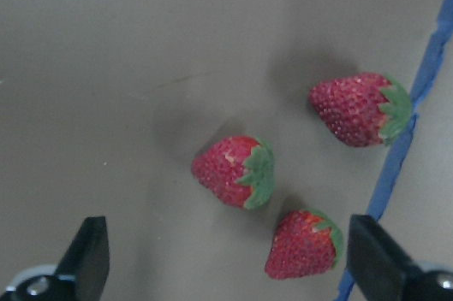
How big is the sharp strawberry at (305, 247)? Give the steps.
True size ≈ 3.1 cm
Edges: (297, 277), (317, 211)
Size in pixels = √((317 − 297)² + (277 − 211)²) = 69 px
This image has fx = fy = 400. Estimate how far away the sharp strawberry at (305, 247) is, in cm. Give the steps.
Depth = focal length × true size / size in pixels = 400 × 3.1 / 69 = 18.0 cm
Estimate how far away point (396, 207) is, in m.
0.207
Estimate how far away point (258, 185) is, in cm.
16.4
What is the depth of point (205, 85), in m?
0.175
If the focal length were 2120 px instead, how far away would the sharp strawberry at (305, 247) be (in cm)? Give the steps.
Depth = focal length × true size / size in pixels = 2120 × 3.1 / 69 = 95.2 cm
